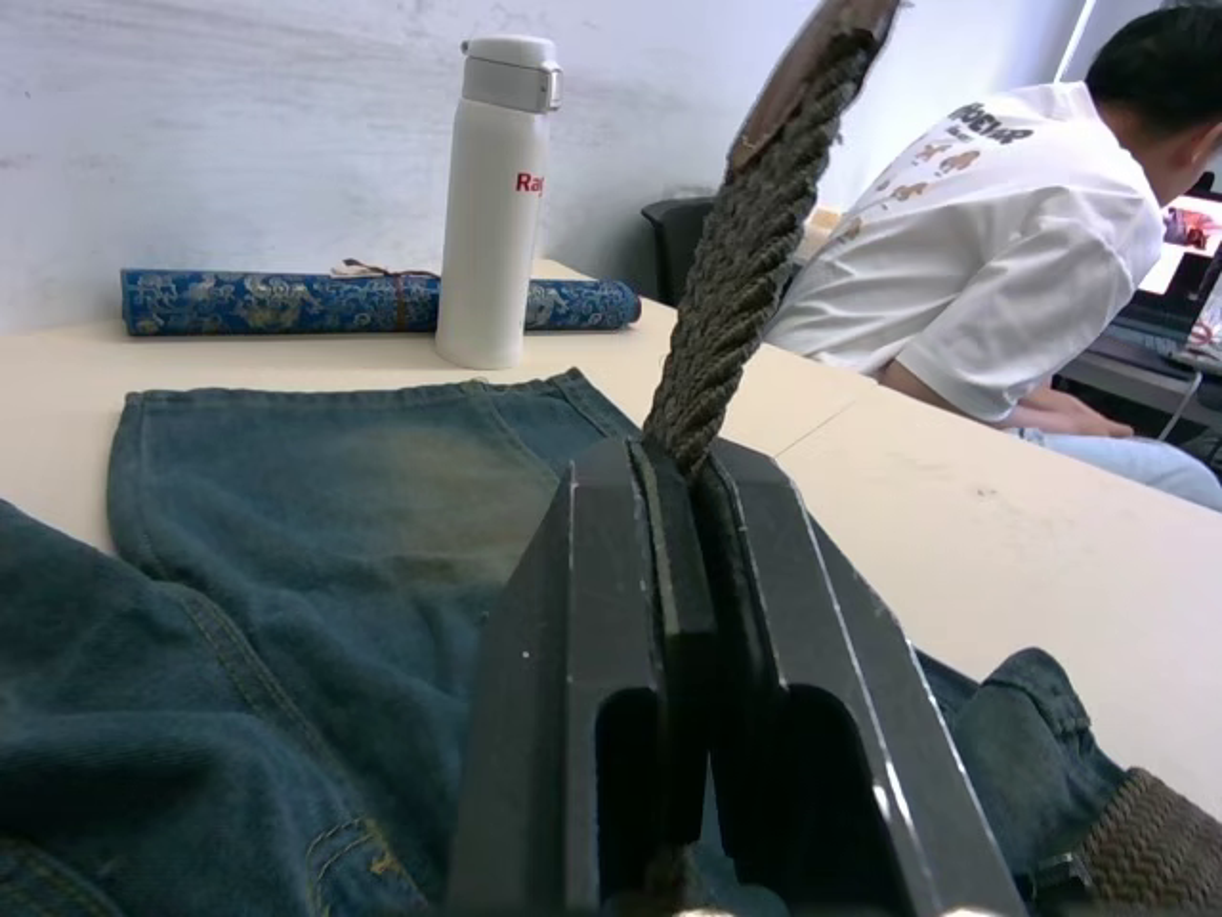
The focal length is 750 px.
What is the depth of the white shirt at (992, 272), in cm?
94.7
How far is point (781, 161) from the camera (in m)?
0.087
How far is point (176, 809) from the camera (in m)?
0.183
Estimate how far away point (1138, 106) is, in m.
0.923
